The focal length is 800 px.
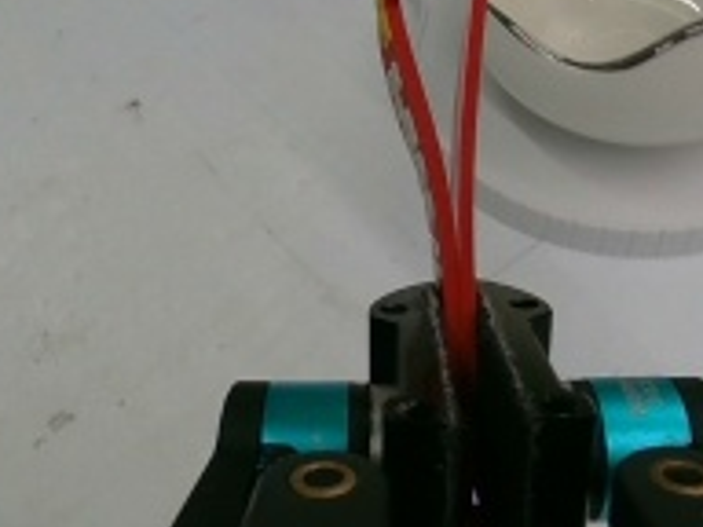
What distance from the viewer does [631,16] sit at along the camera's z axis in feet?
1.054

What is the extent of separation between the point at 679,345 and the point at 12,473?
22.4cm

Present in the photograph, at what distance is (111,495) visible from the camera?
9.81 inches

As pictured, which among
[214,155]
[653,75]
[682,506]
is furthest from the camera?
[214,155]

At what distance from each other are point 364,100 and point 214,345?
123mm

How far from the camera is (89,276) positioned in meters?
0.297

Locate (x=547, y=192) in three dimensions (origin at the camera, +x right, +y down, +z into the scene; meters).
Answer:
(0.070, -0.025, 0.285)

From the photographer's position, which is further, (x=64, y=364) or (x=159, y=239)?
(x=159, y=239)

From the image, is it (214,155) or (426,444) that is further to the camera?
(214,155)

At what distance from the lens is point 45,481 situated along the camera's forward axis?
25.4 cm

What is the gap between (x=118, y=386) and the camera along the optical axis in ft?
0.888

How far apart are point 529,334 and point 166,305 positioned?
0.691ft

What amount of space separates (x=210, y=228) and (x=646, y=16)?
191 millimetres

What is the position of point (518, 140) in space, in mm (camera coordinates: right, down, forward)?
(62, -45, 298)

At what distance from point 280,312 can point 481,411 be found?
0.617 feet

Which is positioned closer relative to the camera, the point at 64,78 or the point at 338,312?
the point at 338,312

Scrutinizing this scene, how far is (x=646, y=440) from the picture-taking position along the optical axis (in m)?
0.080

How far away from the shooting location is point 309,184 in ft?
1.023

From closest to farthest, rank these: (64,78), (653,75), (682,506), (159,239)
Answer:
(682,506) < (653,75) < (159,239) < (64,78)

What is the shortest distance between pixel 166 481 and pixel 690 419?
201mm

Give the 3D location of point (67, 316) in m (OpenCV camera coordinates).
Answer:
(-0.102, 0.020, 0.288)

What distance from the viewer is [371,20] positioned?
360 millimetres

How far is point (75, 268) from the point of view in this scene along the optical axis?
299 millimetres
